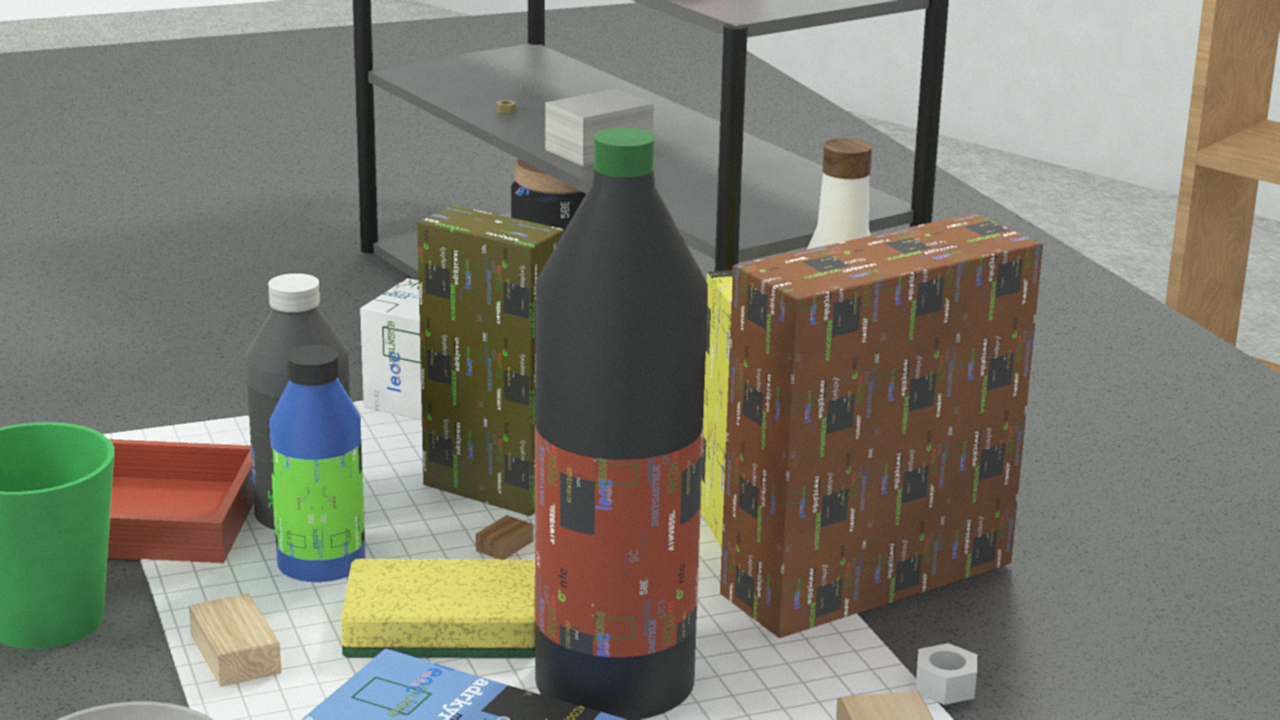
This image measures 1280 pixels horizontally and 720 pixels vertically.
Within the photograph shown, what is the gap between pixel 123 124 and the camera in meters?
2.115

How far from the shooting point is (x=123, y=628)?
123.6 cm

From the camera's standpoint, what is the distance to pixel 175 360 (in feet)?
5.210

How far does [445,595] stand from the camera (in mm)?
1220

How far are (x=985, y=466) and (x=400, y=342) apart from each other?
425 mm

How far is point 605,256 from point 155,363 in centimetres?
62.2

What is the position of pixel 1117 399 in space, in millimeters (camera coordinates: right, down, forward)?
(344, 28, 1557)

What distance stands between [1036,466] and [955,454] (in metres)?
0.211

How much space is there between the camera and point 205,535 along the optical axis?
129.5cm

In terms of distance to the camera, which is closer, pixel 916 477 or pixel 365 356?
pixel 916 477

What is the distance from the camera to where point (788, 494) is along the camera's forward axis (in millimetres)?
1197

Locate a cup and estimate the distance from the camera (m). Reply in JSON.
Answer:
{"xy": [53, 532], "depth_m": 1.178}

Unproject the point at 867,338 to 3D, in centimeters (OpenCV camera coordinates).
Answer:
(12.5, -1.2, 118.8)

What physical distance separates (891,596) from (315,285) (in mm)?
391

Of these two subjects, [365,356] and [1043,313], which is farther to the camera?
[1043,313]

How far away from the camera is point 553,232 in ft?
4.321

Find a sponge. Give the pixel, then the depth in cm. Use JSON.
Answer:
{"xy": [440, 608], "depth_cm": 120.7}

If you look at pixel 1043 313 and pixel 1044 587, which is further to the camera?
pixel 1043 313

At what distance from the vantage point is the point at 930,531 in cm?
127.1
